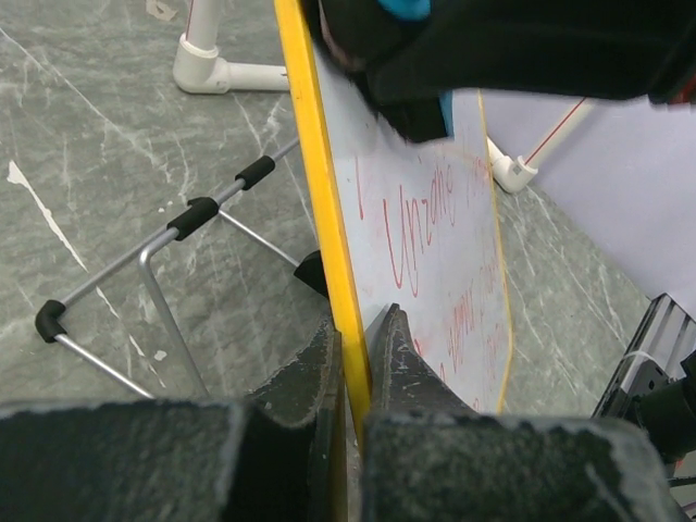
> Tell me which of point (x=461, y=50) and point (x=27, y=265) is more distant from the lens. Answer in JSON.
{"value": "point (x=27, y=265)"}
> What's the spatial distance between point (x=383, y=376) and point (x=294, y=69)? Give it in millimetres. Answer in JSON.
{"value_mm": 72}
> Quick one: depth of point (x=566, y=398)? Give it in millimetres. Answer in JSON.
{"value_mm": 438}
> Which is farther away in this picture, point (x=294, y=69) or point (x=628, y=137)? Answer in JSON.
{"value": "point (x=628, y=137)"}
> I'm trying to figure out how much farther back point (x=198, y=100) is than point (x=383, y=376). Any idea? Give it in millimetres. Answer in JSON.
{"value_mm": 379}
